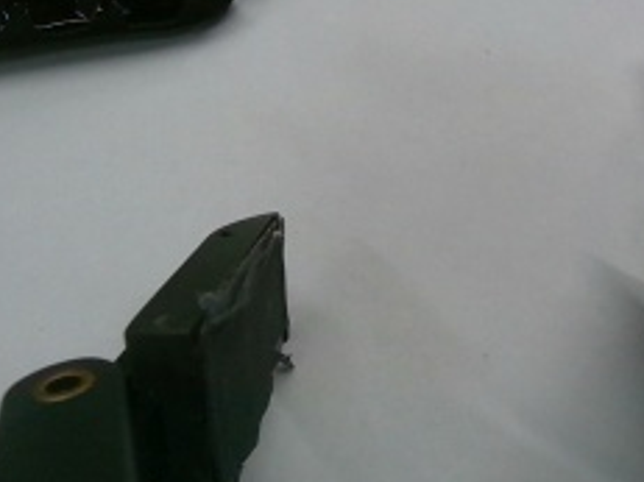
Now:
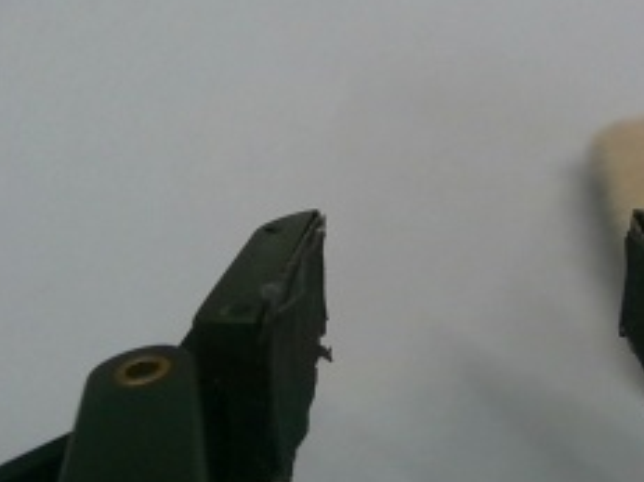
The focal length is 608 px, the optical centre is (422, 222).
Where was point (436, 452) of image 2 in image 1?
[504, 427]
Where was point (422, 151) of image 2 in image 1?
[463, 50]
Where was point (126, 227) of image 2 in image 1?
[76, 134]
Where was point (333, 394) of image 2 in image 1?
[359, 349]
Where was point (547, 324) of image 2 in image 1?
[641, 260]
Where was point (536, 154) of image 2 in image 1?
[608, 56]
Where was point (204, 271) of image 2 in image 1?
[181, 190]
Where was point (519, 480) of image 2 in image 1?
[621, 465]
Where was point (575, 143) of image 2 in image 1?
out of view
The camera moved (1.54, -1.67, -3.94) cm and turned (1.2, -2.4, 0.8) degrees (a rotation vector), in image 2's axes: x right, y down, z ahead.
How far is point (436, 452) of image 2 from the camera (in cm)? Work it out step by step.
Same point in image 1: (504, 427)
Lens distortion: small
Without the rotation = (504, 427) rotated by (-1.2, 2.4, -0.8) degrees = (534, 441)
Shift in x = 534 − 436 = 98 px
Pixels from centre = 534 − 422 = 112 px
Depth = (focal length × move right − pixels from centre × move ahead) ÷ shift = (608 × 1.54 − 112 × (-3.94)) ÷ 98 = (936.32 − (-441.28)) ÷ 98 = 1377.6 ÷ 98 = 14.1 cm
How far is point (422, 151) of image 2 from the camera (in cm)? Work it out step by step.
Same point in image 1: (463, 50)
Lens distortion: small
Without the rotation = (463, 50) rotated by (-1.2, 2.4, -0.8) degrees = (486, 62)
Shift in y = 62 − 151 = -89 px
Pixels from centre = 62 − 222 = -160 px
Depth = (focal length × move down − pixels from centre × move ahead) ÷ shift = (608 × (-1.67) − (-160) × (-3.94)) ÷ (-89) = (-1015.36 − 630.4) ÷ (-89) = -1645.76 ÷ (-89) = 18.5 cm
